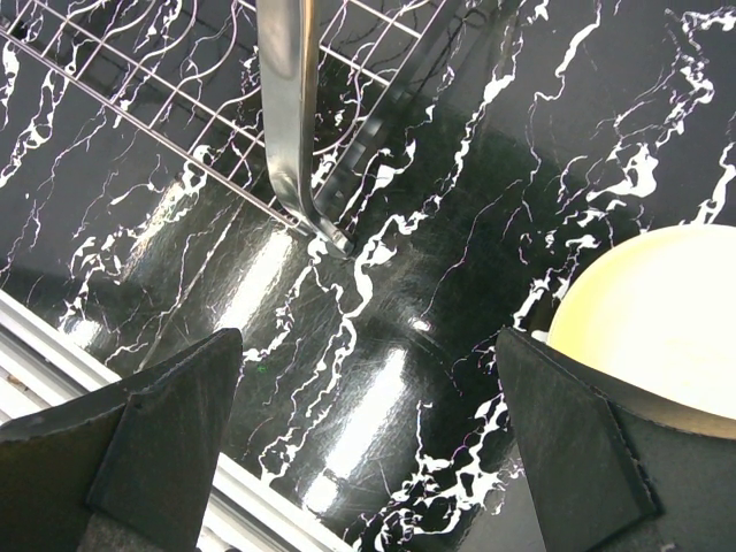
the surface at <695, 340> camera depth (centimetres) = 30.4
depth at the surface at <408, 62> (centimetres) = 36.0
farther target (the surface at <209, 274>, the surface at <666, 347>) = surface at <209, 274>
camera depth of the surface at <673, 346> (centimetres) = 30.5
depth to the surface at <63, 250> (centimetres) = 38.9
